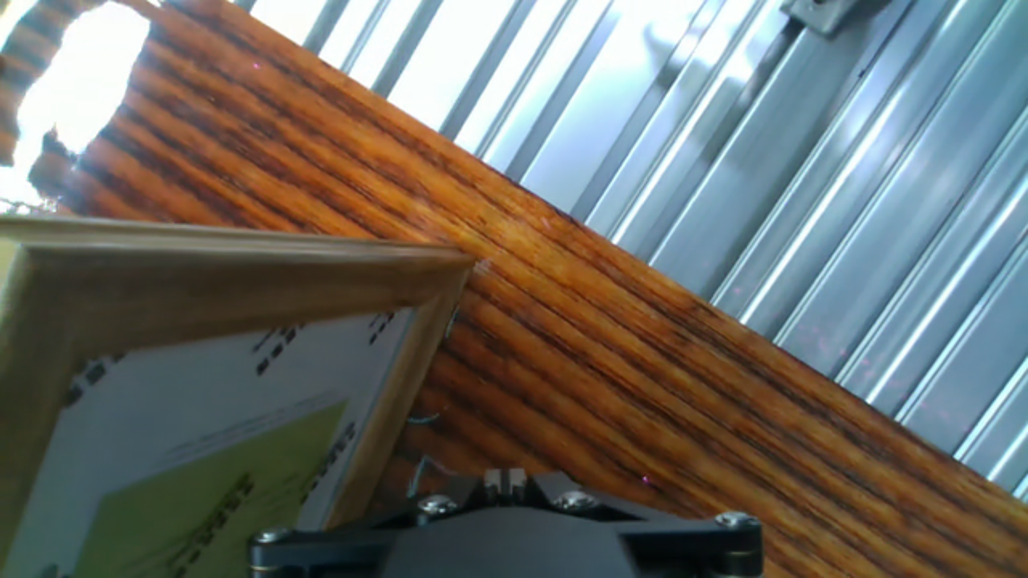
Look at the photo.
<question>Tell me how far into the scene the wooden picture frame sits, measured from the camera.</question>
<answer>14.0 cm</answer>
